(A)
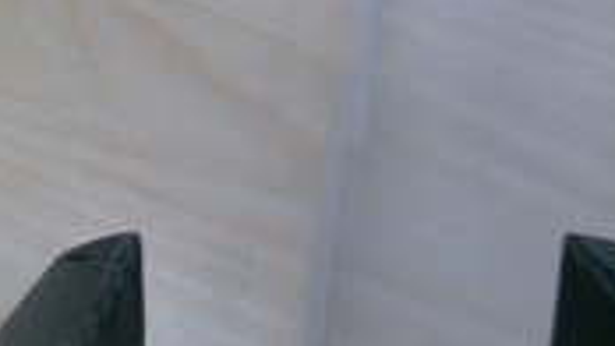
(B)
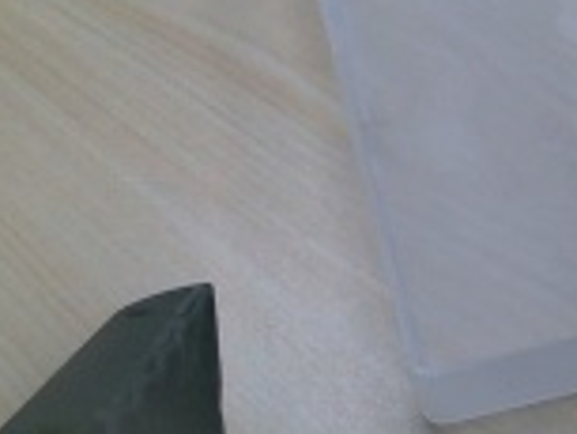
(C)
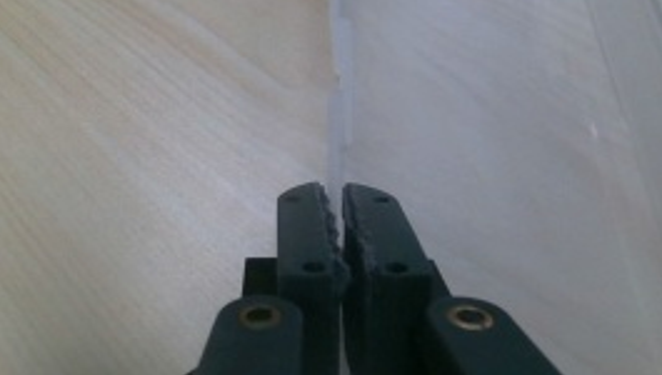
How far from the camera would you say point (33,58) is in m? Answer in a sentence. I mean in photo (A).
Point (33,58) has a depth from the camera of 0.167 meters.

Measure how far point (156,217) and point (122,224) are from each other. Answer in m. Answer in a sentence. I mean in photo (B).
As the crow flies, point (156,217) to point (122,224) is 0.007 meters.

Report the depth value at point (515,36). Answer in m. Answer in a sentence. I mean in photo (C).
The scene depth at point (515,36) is 0.148 meters.

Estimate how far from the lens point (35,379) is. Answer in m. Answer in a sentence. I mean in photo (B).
The distance from the camera to point (35,379) is 0.154 meters.

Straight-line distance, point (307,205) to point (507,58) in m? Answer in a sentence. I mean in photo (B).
The distance separating point (307,205) and point (507,58) is roughly 0.058 meters.

